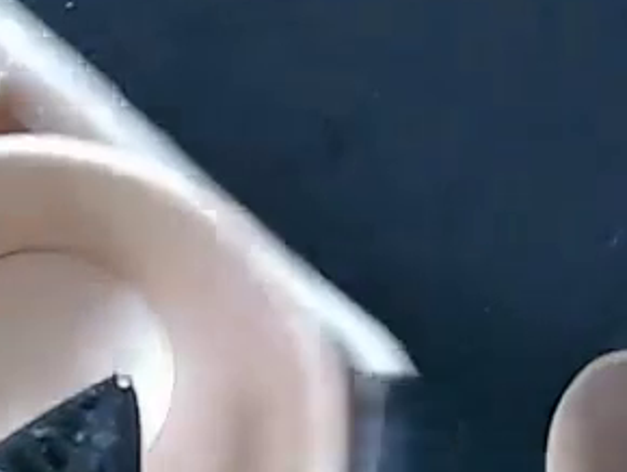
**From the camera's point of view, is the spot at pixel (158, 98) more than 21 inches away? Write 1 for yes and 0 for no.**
0

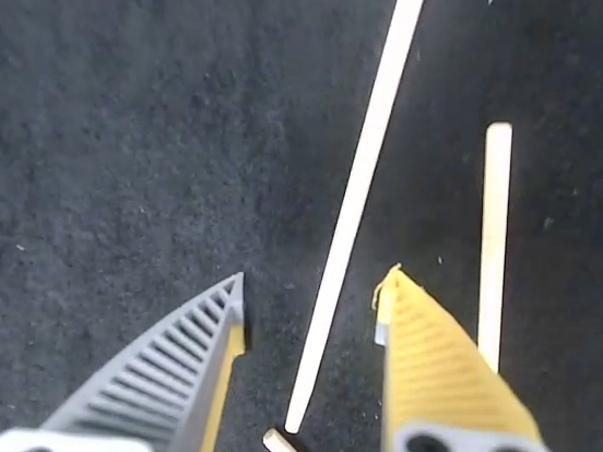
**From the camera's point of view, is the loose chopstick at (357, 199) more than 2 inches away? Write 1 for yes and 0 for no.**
1

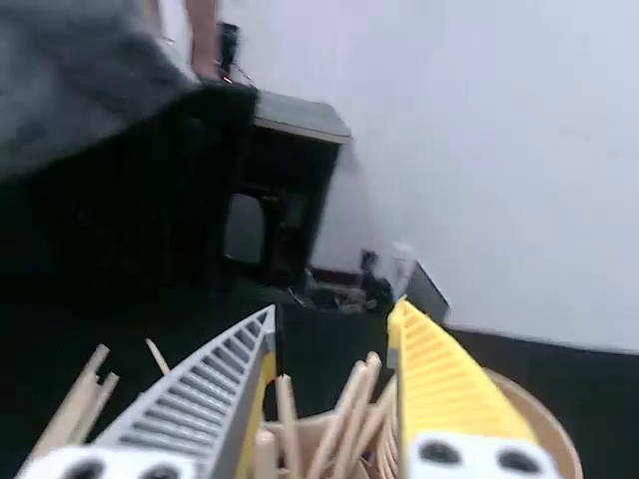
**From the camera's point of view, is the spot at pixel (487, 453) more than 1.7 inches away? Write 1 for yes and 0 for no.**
1

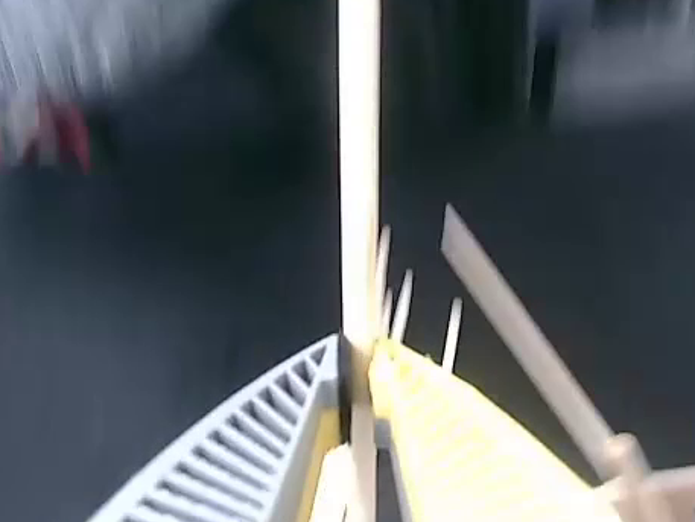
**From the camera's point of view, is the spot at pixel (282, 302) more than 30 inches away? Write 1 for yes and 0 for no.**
0

